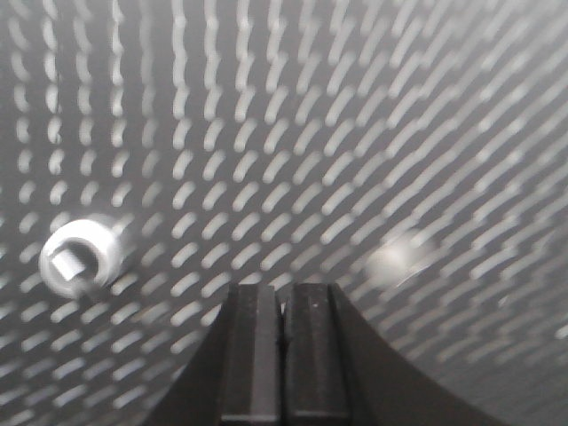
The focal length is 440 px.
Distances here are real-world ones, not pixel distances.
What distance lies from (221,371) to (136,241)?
0.17 meters

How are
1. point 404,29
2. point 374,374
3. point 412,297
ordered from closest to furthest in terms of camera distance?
point 374,374 → point 404,29 → point 412,297

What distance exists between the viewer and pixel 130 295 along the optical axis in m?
0.24

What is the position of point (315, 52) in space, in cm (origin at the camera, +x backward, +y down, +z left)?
(-22.2, -7.4, -1.6)

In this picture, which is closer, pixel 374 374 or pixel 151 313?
pixel 374 374

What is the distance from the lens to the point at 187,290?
0.788ft

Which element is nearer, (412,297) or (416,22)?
(416,22)

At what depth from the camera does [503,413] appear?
10.04 inches

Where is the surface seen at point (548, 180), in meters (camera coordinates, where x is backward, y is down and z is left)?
(-0.234, -0.010, -0.140)

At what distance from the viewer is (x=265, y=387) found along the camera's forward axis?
0.243 ft

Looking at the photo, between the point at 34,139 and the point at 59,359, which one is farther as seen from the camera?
the point at 59,359

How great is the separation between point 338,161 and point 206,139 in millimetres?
70

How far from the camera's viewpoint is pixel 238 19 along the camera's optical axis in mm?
219

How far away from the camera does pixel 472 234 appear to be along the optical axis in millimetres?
238

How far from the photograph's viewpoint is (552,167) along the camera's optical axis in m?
0.23

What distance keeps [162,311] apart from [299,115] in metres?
0.13

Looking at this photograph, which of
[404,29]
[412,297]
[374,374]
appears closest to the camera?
[374,374]

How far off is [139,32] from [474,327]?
23.6cm

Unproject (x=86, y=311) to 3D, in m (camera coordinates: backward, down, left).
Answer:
(-0.242, 0.061, 0.107)

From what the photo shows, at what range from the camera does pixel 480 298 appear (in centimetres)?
24.4

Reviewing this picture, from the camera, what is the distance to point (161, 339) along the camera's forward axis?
0.805 feet

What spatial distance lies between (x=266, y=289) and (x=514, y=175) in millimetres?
182

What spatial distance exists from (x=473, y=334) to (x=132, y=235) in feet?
0.64
